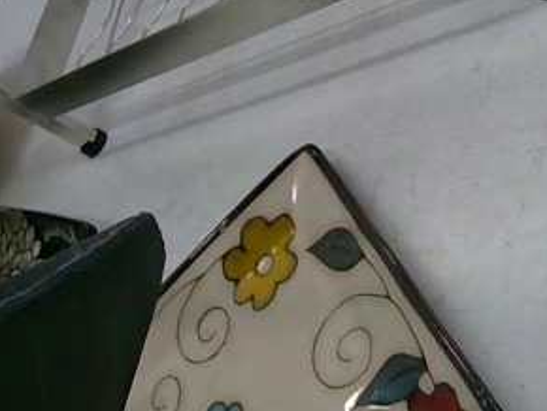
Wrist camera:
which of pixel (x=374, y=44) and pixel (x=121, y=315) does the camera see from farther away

pixel (x=374, y=44)

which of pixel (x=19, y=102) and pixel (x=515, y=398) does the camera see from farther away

pixel (x=19, y=102)

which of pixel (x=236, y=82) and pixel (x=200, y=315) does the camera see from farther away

pixel (x=236, y=82)

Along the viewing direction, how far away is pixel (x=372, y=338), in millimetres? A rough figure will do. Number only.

314

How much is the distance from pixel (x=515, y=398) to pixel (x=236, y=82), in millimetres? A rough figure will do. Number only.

296

